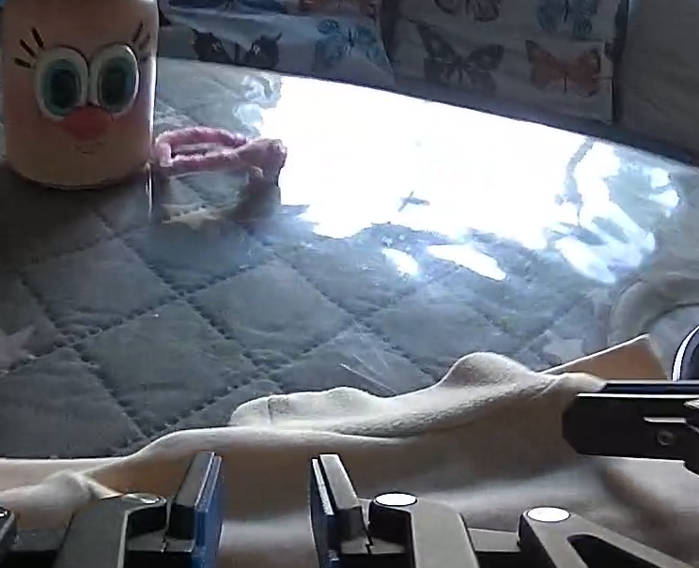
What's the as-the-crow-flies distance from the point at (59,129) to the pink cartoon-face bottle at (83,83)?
27mm

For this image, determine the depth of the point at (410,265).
341mm

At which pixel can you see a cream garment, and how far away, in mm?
(412,439), 213mm

